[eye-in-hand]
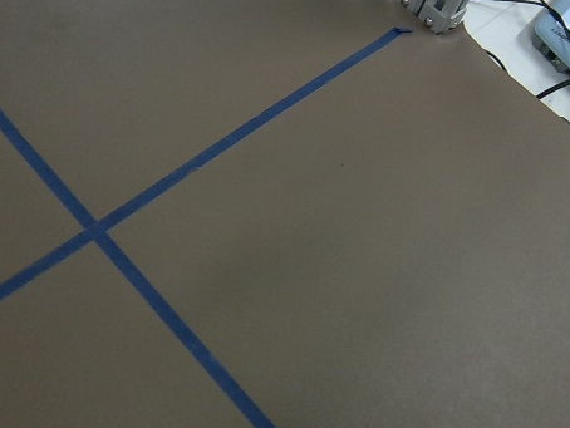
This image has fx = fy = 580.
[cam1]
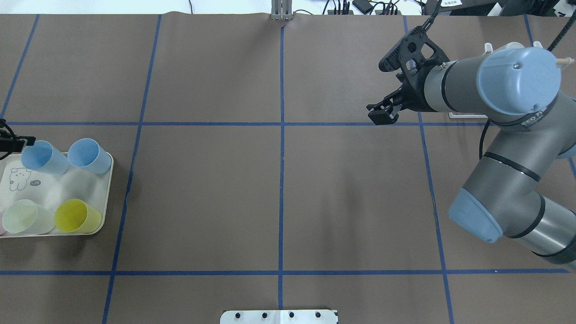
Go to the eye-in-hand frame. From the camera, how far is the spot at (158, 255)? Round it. 41 centimeters
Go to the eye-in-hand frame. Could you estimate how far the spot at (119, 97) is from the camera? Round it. 47 centimeters
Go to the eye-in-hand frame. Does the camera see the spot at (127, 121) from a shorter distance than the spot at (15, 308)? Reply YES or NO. NO
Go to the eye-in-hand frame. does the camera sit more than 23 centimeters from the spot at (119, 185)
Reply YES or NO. YES
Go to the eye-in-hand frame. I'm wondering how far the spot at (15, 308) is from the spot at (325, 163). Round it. 25 centimeters
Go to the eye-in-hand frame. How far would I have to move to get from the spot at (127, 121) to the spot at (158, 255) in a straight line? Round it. 12 centimeters
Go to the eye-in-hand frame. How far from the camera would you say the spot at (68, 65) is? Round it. 48 centimeters
